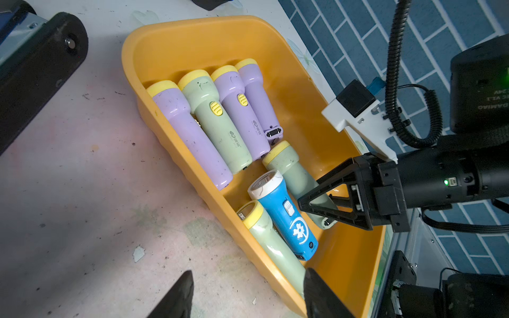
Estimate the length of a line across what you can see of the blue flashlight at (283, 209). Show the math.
True span ≈ 11.9 cm
Opposite edges: (259, 177), (315, 250)
Span in the image = sqrt((315 - 259)^2 + (250 - 177)^2) = 92 px
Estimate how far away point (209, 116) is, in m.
0.21
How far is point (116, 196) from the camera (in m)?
0.17
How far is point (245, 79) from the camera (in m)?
0.25
